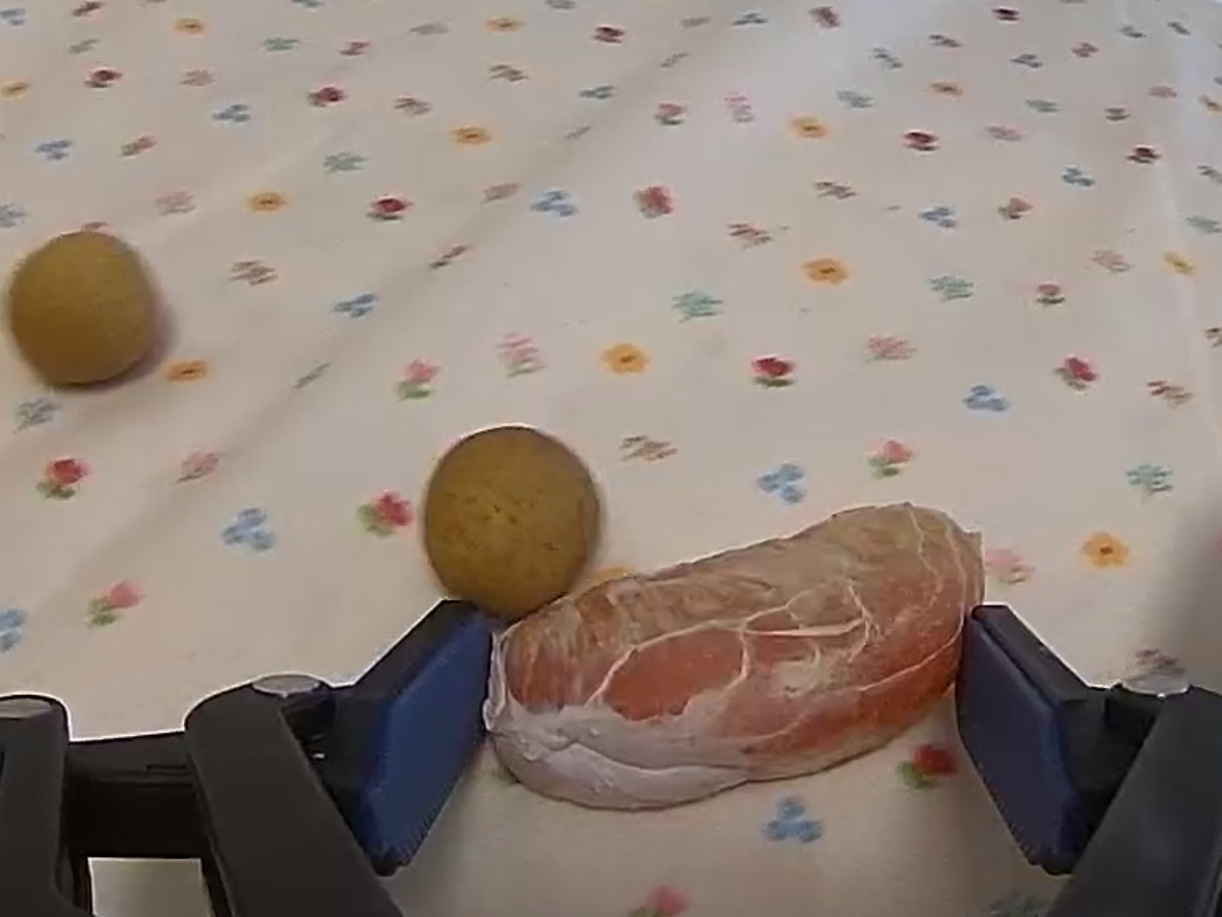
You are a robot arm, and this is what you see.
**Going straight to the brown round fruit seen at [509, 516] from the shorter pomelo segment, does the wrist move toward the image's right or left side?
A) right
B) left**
B)

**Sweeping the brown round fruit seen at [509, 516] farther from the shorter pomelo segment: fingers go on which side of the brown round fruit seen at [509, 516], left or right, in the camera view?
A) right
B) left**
A)

